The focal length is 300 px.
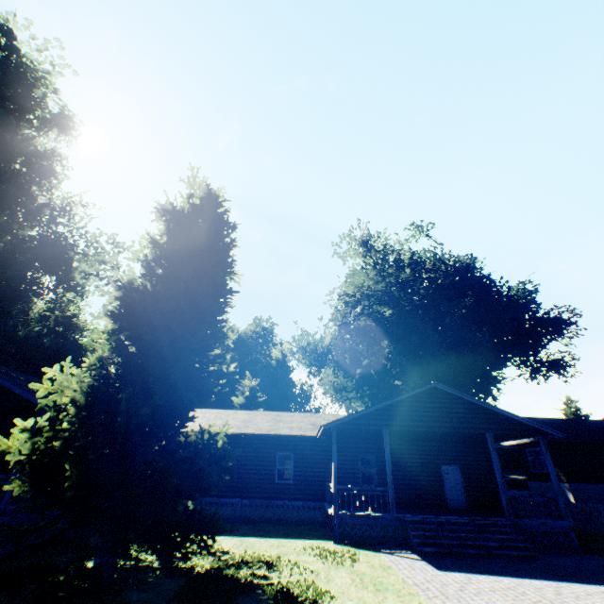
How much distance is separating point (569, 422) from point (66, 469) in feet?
133

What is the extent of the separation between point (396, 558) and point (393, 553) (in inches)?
28.4

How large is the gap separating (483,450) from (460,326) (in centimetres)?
1651

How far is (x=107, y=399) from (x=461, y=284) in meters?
33.3

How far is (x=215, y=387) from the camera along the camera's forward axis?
9.74 metres

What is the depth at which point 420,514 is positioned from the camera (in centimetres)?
1399

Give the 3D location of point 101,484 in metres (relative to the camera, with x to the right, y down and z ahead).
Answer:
(-4.52, 4.11, 6.80)

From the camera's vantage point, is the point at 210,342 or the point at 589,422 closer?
the point at 210,342

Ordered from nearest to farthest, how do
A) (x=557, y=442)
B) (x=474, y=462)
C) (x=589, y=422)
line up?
(x=474, y=462)
(x=557, y=442)
(x=589, y=422)

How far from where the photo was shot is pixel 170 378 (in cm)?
863

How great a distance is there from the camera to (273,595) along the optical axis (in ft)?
22.6

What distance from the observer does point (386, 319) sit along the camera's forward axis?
92.6ft

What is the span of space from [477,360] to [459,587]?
99.9ft

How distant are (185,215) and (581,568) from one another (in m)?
18.3

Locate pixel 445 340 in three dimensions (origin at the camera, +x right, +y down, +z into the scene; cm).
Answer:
(1577, 419, 3309)

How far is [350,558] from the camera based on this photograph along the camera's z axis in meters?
10.4

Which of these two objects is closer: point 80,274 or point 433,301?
point 80,274

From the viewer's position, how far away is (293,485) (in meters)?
17.7

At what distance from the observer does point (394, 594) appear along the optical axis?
24.4 ft

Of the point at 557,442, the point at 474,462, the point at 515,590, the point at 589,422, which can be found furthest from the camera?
the point at 589,422

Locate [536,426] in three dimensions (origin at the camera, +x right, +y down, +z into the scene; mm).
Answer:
(11090, 5869, 14281)

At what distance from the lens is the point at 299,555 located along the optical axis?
10.6 m

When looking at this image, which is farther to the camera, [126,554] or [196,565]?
[196,565]
